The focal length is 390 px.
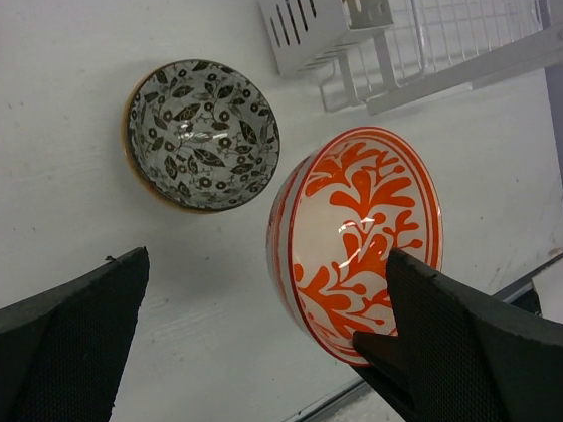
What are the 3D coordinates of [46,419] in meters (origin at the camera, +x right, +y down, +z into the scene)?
(-0.053, 0.047, 0.088)

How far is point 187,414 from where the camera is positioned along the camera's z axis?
0.35 metres

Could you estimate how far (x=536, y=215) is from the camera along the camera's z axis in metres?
0.61

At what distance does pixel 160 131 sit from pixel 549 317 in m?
0.65

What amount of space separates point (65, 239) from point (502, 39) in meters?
0.62

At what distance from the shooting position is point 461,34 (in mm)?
528

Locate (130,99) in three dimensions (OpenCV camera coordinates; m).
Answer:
(-0.107, -0.078, 0.276)

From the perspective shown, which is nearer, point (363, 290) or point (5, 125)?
point (363, 290)

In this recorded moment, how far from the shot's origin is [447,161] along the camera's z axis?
0.52 m

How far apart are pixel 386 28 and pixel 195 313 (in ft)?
0.97

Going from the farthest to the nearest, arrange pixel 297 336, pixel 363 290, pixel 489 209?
pixel 489 209 > pixel 297 336 > pixel 363 290

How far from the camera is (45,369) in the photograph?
8.7 centimetres

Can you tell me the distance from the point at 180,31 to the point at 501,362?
0.36 meters

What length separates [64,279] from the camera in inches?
12.18

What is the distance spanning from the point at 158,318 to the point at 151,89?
0.19 metres

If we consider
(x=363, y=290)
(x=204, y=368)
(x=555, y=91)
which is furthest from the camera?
(x=555, y=91)

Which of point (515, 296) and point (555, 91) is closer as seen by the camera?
point (515, 296)

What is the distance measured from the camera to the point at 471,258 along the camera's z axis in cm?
53.8

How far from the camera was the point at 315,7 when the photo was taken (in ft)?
1.03

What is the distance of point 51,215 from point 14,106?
0.09 m

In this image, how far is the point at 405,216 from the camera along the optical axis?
0.761 feet

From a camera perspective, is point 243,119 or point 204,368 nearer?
point 243,119

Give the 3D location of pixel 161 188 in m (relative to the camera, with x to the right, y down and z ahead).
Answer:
(-0.085, -0.016, 0.277)
